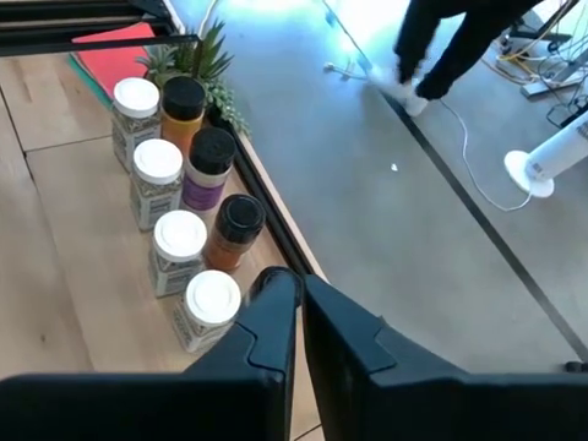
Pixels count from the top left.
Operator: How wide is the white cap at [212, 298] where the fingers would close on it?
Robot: About 1.7 in.
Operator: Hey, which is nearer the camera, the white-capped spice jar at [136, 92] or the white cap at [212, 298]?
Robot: Pretty sure it's the white cap.
